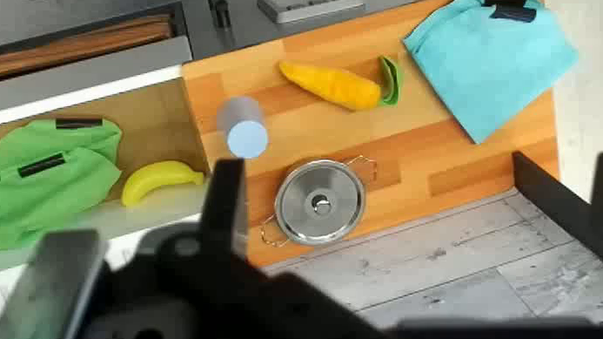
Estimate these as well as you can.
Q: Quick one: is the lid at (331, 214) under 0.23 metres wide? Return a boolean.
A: True
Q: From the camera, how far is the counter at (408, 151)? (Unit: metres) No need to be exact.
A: 0.71 metres
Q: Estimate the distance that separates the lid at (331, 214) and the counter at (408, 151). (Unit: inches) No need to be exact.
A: 4 inches
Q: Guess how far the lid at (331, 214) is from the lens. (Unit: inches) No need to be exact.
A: 28 inches
